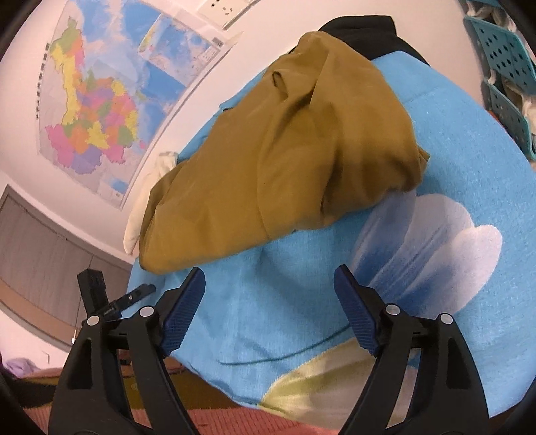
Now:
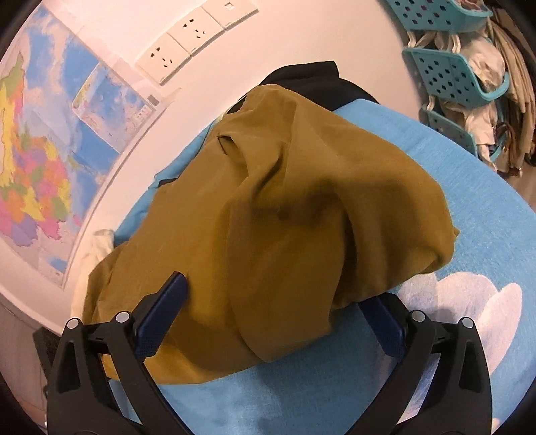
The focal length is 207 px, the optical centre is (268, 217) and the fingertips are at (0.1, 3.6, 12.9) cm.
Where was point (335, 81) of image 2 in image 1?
[383, 34]
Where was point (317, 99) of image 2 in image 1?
[359, 47]
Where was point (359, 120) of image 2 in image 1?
[388, 67]
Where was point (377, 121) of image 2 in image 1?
[406, 70]
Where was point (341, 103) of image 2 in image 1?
[381, 53]
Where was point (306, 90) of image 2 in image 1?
[351, 39]
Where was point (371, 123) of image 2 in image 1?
[399, 72]
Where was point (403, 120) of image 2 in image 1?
[430, 73]
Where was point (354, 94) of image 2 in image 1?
[395, 46]
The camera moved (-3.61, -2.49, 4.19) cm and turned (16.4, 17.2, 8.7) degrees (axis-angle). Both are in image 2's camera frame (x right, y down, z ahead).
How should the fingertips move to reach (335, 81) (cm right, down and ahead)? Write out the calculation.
Same point in image 1: (383, 34)
Lens distortion: too large to triangulate
Estimated depth ≈ 22.3 cm
Right of the camera ≈ 9.0 cm
Down from the camera ≈ -18.4 cm
Offset = (right, down, depth) − fingertips = (9.0, -18.4, 22.3) − (0.1, 3.6, 12.9) = (8.9, -22.0, 9.4) cm
Between the fingers? no
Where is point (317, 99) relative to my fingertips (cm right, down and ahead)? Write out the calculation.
Same point in image 1: (359, 47)
Lens distortion: too large to triangulate
Estimated depth ≈ 21.7 cm
Right of the camera ≈ 5.9 cm
Down from the camera ≈ -14.4 cm
Offset = (right, down, depth) − fingertips = (5.9, -14.4, 21.7) − (0.1, 3.6, 12.9) = (5.8, -18.0, 8.8) cm
Between the fingers? no
